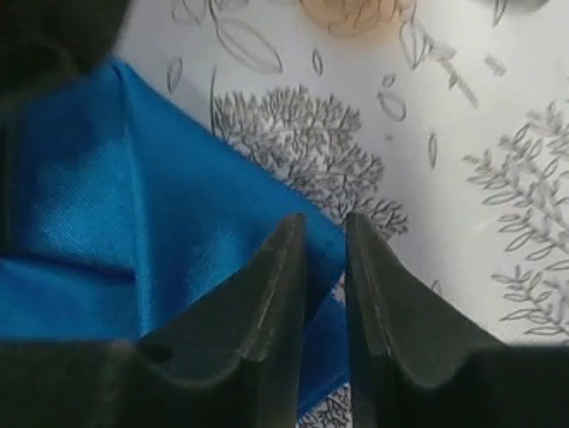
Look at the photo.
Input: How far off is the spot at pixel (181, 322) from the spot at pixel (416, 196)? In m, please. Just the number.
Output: 0.094
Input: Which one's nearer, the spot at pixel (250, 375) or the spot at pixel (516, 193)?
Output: spot at pixel (250, 375)
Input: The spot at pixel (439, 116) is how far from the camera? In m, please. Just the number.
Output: 0.168
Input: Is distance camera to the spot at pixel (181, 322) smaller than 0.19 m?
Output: yes
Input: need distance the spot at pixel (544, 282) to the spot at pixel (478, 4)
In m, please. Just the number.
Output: 0.072
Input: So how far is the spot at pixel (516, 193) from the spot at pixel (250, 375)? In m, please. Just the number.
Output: 0.119
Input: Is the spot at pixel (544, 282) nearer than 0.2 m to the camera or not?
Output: yes
